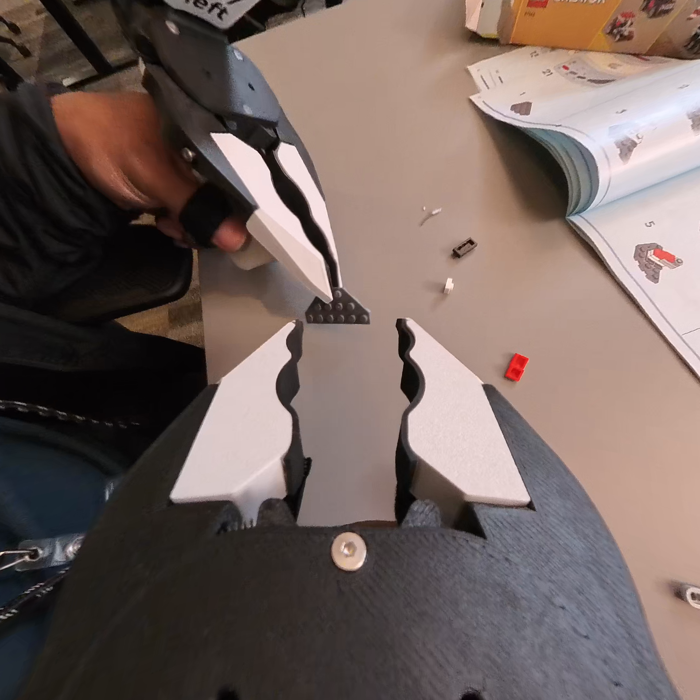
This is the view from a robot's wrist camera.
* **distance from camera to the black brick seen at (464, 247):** 21.4 centimeters
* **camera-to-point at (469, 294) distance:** 20.4 centimeters
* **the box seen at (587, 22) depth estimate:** 24.1 centimeters
